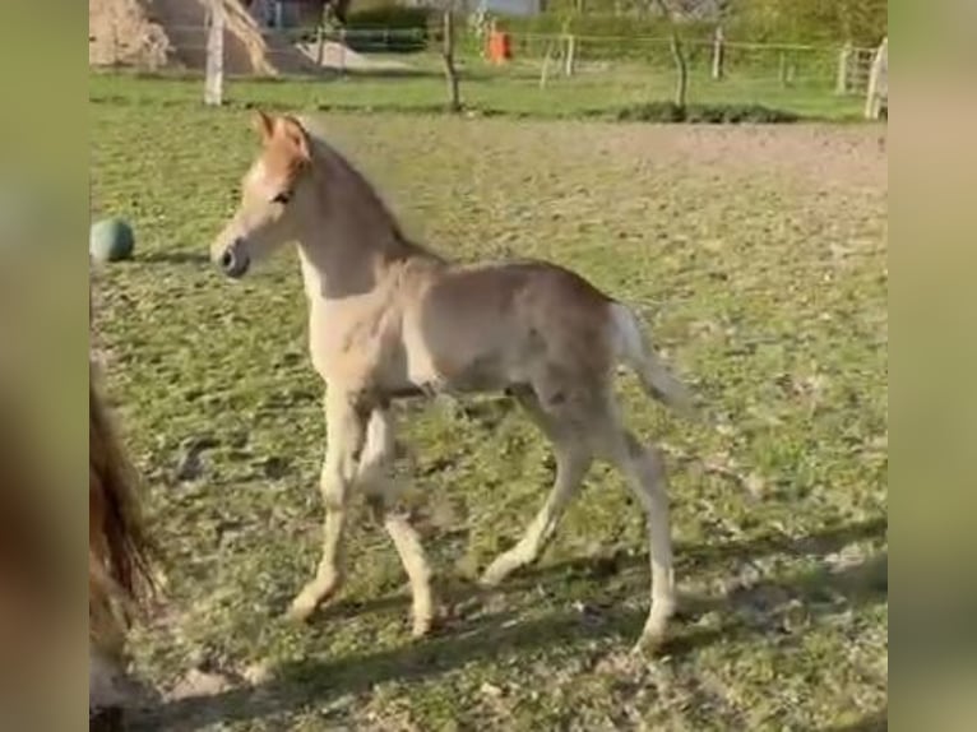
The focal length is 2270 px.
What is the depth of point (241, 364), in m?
4.42
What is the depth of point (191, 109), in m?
4.32
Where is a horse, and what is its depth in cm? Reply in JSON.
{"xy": [444, 352], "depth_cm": 433.3}
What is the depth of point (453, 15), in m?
4.29
